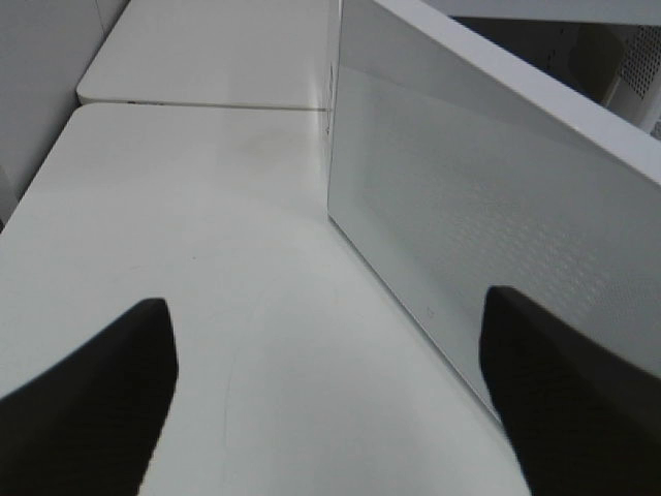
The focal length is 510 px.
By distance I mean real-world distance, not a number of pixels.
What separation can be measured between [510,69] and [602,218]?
10.5 cm

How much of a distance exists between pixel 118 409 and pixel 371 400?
344 millimetres

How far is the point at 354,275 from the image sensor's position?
1.666 ft

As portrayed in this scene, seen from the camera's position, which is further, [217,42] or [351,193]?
[217,42]

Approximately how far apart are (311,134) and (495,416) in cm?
42.1

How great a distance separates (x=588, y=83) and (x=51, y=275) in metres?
0.609

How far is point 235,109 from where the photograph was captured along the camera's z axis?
0.725 metres

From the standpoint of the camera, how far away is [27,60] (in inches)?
23.51

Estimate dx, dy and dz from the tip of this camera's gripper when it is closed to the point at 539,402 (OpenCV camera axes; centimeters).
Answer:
(3.8, 0.0, -2.7)

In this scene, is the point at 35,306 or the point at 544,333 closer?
the point at 544,333

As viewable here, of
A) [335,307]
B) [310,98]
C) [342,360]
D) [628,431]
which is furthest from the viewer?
[310,98]

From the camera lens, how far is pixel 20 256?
1.662 ft

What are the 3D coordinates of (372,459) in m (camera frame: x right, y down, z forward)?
(0.032, 0.172, 0.378)

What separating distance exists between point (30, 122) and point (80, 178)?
0.091 m

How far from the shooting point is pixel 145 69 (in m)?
0.785

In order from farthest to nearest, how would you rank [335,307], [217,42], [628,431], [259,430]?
[217,42] > [335,307] > [259,430] > [628,431]

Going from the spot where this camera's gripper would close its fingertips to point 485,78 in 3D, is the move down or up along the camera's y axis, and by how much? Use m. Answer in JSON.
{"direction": "up", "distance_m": 0.120}

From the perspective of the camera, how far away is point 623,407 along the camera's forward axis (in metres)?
0.071

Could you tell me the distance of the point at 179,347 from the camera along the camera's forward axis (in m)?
0.439

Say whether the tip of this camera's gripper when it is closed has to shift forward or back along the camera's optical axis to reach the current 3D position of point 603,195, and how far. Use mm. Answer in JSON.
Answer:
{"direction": "forward", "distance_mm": 144}

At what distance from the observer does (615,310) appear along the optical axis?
280 mm

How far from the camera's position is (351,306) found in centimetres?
47.9

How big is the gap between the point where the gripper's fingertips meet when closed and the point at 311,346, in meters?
0.333

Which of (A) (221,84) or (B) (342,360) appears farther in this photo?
(A) (221,84)

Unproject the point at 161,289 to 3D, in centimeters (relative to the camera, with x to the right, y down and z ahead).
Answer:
(-15.8, 6.1, 48.4)

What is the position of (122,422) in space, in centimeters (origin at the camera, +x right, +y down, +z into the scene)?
(-3.8, 3.6, 9.4)

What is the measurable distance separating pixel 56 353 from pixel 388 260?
29.8cm
